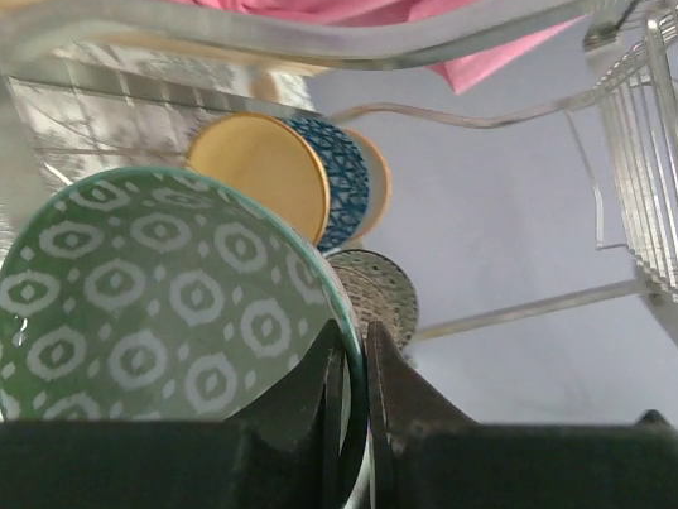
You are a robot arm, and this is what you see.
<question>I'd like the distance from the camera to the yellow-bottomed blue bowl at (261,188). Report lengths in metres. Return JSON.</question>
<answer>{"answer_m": 0.390}</answer>
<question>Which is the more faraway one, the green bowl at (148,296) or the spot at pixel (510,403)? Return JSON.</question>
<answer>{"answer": "spot at pixel (510,403)"}</answer>
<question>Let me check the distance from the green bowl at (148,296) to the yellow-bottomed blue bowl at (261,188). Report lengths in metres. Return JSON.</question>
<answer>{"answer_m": 0.225}</answer>
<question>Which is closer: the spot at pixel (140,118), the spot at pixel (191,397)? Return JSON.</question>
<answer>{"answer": "spot at pixel (191,397)"}</answer>
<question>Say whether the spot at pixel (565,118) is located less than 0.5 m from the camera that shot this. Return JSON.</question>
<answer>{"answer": false}</answer>
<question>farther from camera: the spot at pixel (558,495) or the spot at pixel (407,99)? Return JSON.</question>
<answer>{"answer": "spot at pixel (407,99)"}</answer>
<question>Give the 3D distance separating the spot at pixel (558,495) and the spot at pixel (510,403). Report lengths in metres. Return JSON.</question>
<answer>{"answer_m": 0.902}</answer>
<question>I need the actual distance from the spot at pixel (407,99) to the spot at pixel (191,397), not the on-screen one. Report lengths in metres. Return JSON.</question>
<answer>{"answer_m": 0.666}</answer>
